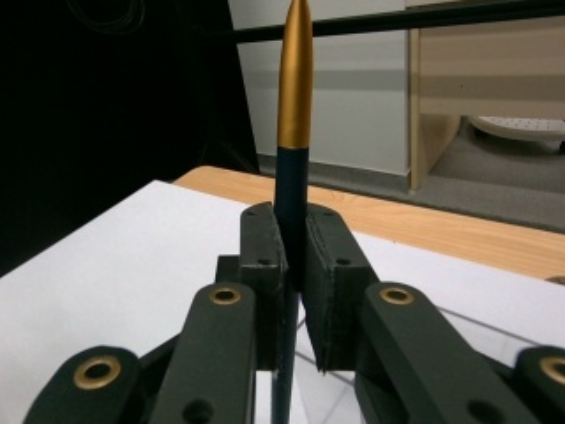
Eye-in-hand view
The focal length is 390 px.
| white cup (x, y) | No white cup visible. |
| dist the upright pen at 295,143 to the point at 281,260 (cm) | 2.9 |
| lens-to-point at 417,37 distance (cm) | 124.6 |
